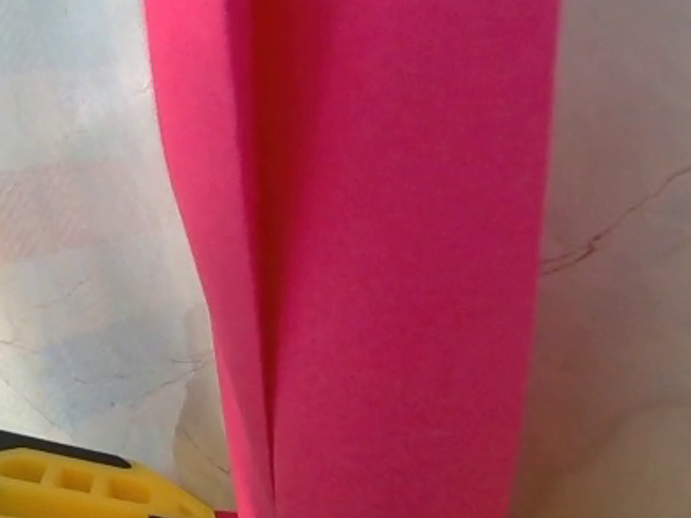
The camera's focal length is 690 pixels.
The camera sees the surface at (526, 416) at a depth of 9 centimetres.
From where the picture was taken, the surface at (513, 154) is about 6 centimetres away.
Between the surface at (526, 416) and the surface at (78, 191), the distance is 12 centimetres.
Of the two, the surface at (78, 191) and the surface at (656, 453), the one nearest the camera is the surface at (656, 453).
